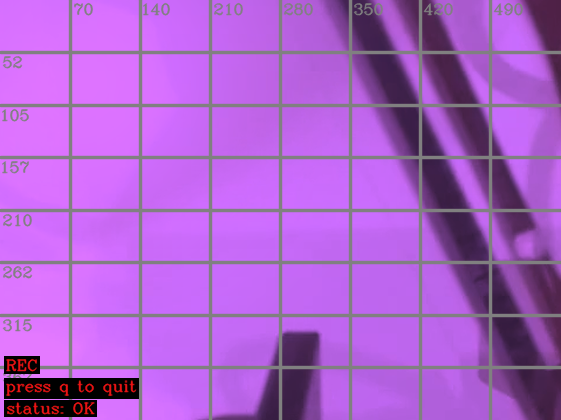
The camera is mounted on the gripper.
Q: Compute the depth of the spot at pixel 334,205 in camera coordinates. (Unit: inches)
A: 11 in.
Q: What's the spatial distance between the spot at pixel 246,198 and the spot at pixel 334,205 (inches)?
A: 1 in.
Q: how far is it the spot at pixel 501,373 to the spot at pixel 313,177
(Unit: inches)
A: 3 in.
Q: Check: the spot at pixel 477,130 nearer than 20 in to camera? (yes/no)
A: Yes.
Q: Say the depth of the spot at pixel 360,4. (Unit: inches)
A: 10 in.
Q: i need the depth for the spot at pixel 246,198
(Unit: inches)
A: 11 in.
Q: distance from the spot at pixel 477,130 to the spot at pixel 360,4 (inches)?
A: 2 in.
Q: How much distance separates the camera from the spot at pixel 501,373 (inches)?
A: 11 in.
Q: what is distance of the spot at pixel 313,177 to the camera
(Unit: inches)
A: 11 in.
